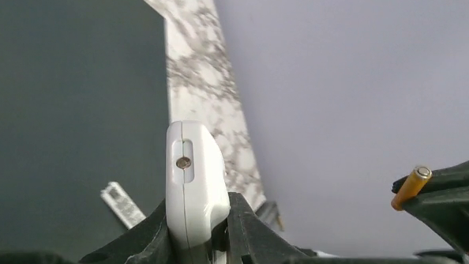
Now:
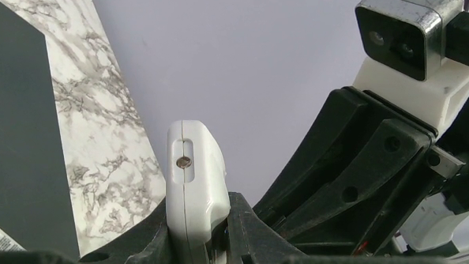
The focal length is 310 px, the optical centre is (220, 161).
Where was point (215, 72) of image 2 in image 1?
[319, 51]
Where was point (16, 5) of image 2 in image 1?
out of view
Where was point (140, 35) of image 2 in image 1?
[248, 10]
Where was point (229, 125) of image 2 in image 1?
[325, 108]
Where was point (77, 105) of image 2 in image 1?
[185, 81]
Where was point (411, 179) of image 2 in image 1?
out of view
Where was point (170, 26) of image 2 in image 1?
[278, 1]
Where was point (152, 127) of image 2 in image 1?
[247, 102]
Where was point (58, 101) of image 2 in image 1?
[169, 77]
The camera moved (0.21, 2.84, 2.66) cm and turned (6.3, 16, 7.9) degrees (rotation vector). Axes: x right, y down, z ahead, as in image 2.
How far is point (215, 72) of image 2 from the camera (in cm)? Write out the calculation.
Match in image 1: (319, 51)
Lens distortion: small
With the camera's turn undone = (319, 51) rotated by (-6.3, -16, -7.9) degrees = (215, 86)
Parallax in y = 86 - 72 = 14 px
Pixels from centre = 86 - 161 = -75 px
Depth = (focal length * move down - pixels from centre * move ahead) / parallax = (310 * 2.84 - (-75) * 2.66) / 14 = (880.4 - (-199.5)) / 14 = 1079.9 / 14 = 77.1 cm
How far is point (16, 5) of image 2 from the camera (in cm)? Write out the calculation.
Match in image 1: out of view, so can't triangulate
Depth ≈ 45.7 cm
